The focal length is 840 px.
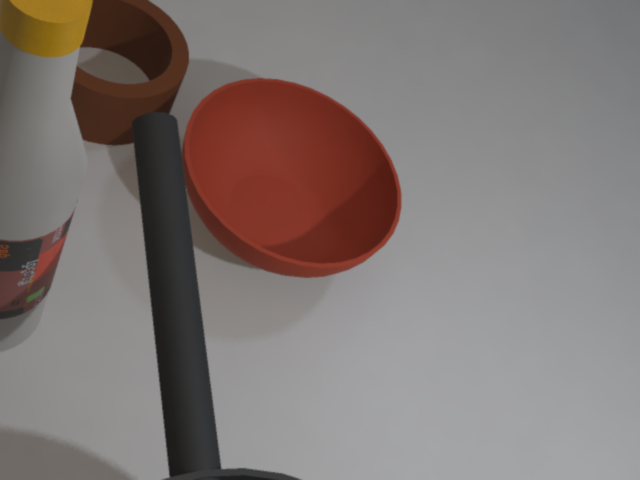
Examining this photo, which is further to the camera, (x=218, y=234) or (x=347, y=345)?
(x=347, y=345)

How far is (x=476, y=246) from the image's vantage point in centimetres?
64.6

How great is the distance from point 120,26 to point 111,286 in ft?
0.642

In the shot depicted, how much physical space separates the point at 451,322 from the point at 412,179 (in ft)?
0.412

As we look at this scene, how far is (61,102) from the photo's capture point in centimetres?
32.4

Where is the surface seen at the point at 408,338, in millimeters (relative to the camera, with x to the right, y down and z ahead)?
(60, 67, 571)

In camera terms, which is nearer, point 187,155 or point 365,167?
point 187,155

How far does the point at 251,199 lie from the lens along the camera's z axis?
0.576 m

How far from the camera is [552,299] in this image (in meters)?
0.648

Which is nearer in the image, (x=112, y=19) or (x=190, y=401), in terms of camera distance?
(x=190, y=401)

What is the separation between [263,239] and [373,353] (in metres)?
0.105

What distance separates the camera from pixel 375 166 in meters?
0.588

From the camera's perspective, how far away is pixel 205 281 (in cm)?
53.0

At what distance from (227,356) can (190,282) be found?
5.71 inches

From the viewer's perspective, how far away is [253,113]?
586 mm

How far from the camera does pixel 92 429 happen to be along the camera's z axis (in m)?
0.451

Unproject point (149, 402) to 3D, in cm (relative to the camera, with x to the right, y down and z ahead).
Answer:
(-9.6, 9.2, 47.2)
